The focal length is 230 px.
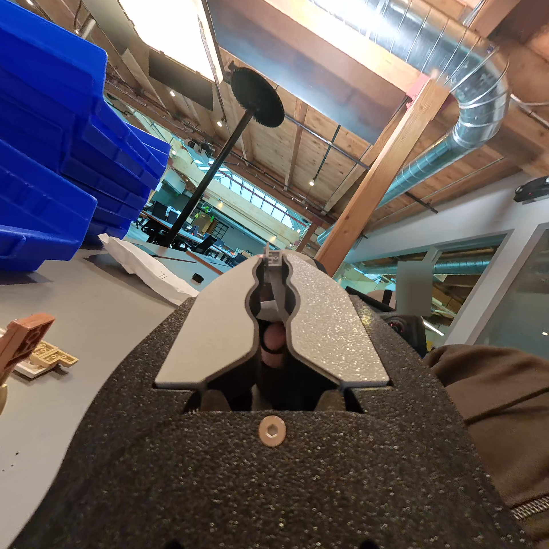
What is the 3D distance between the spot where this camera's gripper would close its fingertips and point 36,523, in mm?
123

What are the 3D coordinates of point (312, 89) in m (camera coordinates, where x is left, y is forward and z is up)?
(-0.324, 1.957, 1.568)

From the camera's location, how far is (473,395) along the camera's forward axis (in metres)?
0.244

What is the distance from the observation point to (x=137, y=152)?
1.322 ft

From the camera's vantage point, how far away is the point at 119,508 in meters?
0.040

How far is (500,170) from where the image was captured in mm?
2503

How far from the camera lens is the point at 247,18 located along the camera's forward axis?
1944mm

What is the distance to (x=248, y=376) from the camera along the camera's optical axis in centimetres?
7.2

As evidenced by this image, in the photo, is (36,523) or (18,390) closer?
(36,523)

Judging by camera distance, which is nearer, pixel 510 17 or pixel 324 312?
pixel 324 312

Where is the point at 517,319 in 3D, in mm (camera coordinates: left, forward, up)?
(-1728, 1639, -320)

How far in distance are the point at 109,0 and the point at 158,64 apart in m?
0.146

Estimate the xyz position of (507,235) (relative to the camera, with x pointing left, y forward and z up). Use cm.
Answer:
(-201.5, 198.8, 33.4)

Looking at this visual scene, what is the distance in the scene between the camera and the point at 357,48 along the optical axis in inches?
72.76

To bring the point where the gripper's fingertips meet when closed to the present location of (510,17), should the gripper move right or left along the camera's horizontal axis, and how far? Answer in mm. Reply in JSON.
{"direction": "right", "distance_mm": 1685}

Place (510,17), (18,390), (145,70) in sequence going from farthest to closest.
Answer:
(145,70) > (510,17) > (18,390)

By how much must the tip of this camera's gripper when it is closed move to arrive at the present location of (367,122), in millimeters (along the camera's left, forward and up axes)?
(-796, 1825, 1287)

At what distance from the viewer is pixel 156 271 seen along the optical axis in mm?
455

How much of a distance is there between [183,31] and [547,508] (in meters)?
0.919

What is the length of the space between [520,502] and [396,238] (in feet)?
14.782

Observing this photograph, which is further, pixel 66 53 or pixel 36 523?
pixel 66 53

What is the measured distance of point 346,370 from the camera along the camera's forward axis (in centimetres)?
6.6

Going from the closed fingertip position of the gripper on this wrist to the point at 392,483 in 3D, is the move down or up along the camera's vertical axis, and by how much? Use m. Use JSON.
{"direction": "down", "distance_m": 0.048}

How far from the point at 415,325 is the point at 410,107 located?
2.326 meters

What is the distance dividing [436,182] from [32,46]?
4231 mm

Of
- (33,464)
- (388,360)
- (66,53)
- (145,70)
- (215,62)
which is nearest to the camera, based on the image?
(388,360)

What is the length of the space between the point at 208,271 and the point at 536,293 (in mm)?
2312
